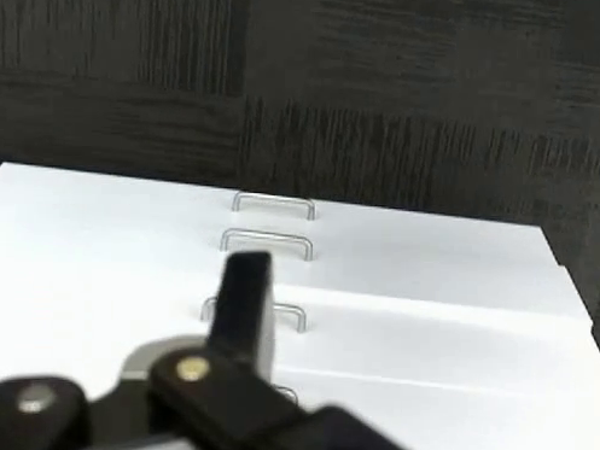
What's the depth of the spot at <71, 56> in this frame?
Approx. 129 centimetres
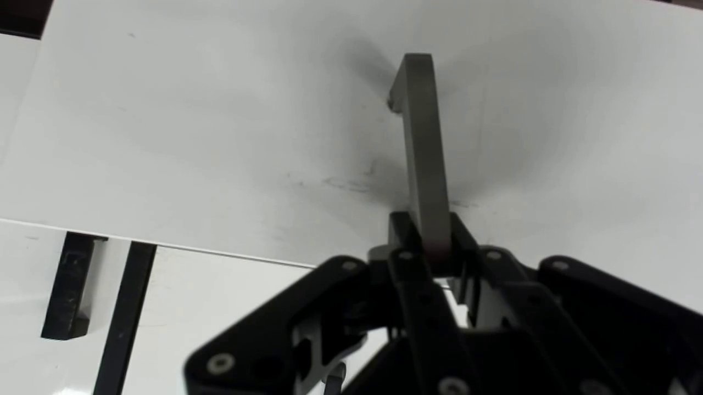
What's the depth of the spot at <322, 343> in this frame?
Approx. 12 centimetres
